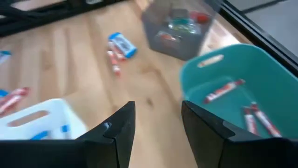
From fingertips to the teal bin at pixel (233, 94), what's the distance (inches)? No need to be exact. 9
